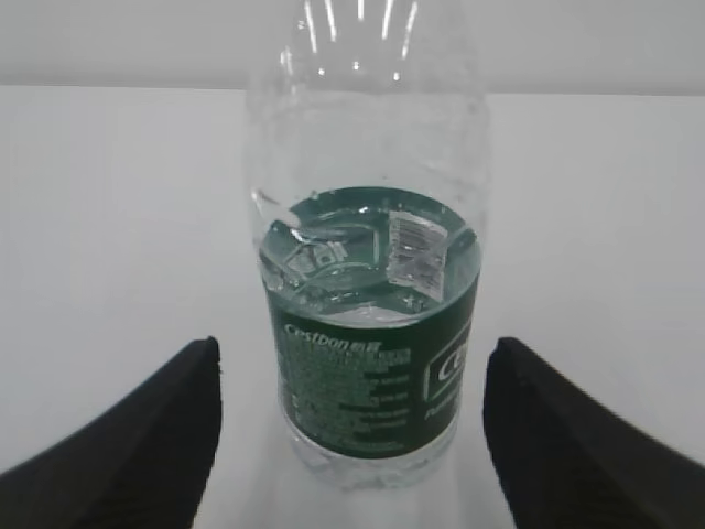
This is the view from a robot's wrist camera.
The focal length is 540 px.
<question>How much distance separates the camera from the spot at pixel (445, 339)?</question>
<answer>134 mm</answer>
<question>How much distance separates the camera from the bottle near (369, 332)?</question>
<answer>124 mm</answer>
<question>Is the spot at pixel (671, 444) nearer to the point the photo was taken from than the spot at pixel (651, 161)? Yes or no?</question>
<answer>Yes</answer>
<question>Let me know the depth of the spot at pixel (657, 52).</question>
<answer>402 mm</answer>
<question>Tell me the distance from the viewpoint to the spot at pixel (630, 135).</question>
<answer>352 mm</answer>
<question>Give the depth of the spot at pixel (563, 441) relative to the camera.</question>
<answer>82 mm</answer>
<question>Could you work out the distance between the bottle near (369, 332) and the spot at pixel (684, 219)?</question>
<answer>232 mm</answer>
